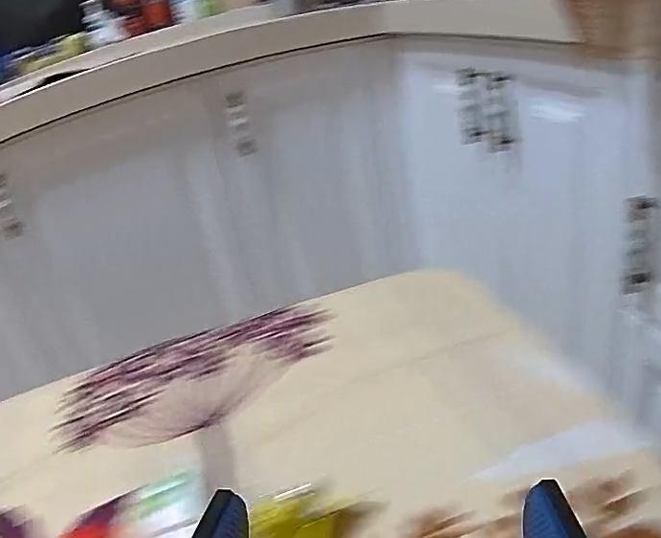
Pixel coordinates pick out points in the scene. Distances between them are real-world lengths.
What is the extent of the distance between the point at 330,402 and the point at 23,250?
2.939ft

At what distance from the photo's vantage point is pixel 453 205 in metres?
1.058

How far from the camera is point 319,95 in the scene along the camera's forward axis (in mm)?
1073

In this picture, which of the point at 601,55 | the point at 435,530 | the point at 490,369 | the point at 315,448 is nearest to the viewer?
the point at 435,530

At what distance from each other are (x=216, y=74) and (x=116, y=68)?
17.9 centimetres

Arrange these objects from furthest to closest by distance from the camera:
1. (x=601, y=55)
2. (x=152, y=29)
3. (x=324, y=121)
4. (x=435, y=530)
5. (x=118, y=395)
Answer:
(x=152, y=29) > (x=324, y=121) > (x=601, y=55) > (x=118, y=395) > (x=435, y=530)

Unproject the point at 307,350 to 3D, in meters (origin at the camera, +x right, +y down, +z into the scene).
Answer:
(-0.013, 0.047, 0.337)

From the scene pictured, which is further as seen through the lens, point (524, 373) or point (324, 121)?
point (324, 121)

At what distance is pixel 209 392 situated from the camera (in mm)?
320

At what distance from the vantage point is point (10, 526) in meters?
0.249

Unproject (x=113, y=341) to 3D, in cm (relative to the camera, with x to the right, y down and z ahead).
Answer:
(-43.4, 13.3, 110.8)

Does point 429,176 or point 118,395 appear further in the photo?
point 429,176

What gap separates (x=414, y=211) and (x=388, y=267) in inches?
5.35

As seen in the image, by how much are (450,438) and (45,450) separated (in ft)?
0.749

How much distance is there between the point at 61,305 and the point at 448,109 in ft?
2.584

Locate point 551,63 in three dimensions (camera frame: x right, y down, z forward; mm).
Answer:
(275, -272, 686)

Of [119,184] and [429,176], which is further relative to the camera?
[429,176]

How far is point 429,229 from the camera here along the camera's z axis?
1190 millimetres

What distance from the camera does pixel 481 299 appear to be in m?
0.351

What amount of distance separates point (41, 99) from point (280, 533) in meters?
0.919

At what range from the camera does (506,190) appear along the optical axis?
87.4 cm

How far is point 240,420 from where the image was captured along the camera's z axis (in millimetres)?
293

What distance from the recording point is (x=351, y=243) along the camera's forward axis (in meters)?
1.215
